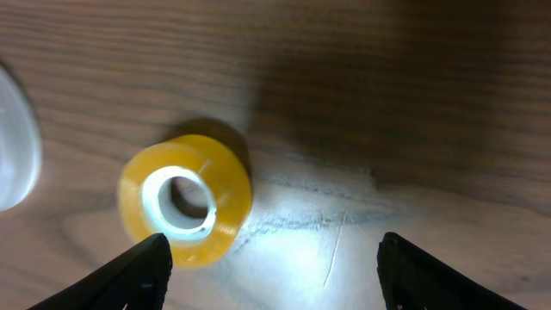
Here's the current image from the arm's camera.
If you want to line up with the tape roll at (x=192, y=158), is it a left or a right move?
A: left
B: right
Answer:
A
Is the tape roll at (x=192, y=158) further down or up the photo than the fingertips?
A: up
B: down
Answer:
A
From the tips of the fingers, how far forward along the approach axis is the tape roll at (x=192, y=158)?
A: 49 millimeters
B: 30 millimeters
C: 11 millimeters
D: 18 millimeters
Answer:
B
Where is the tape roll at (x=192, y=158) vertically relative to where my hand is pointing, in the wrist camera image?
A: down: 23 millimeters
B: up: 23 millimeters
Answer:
B
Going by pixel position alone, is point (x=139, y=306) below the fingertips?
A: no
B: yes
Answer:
B
